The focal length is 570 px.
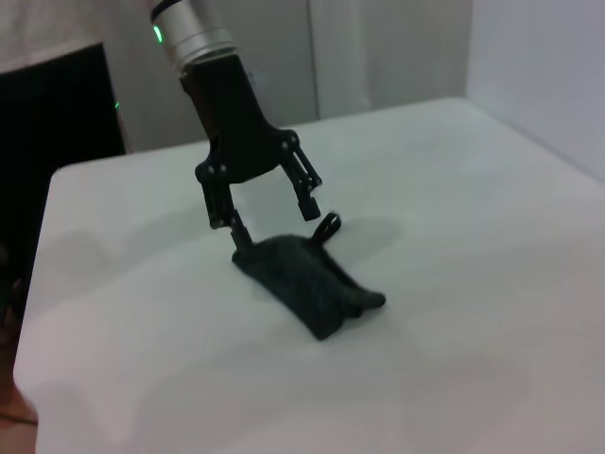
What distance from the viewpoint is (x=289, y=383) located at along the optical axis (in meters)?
0.415

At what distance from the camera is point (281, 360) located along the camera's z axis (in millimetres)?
434

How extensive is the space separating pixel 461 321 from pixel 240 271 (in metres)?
0.201

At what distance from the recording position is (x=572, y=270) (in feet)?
1.639

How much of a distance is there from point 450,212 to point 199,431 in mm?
335

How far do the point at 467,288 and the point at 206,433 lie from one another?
24.4 centimetres

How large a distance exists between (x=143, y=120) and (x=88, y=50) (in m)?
0.429

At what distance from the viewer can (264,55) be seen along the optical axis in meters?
1.815

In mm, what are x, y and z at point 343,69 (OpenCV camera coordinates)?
(98, -447, 1612)

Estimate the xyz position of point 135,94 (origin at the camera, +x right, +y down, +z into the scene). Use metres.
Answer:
(-0.508, -0.394, 1.691)

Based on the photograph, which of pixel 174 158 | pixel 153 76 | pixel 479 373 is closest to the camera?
pixel 479 373

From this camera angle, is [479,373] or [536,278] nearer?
[479,373]

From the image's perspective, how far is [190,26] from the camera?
39.3 centimetres

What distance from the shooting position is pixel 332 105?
1771 mm

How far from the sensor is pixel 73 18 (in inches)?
51.28

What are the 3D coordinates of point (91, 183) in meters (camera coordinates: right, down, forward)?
(-0.260, -0.053, 0.689)

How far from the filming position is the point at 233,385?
417mm

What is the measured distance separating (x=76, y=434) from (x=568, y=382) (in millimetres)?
338

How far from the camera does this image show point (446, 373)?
1.356 ft

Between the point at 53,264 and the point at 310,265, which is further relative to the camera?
the point at 53,264

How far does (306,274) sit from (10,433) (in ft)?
3.524

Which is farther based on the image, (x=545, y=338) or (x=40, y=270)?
(x=40, y=270)

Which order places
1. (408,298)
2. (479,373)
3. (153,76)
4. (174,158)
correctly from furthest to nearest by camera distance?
(153,76)
(174,158)
(408,298)
(479,373)
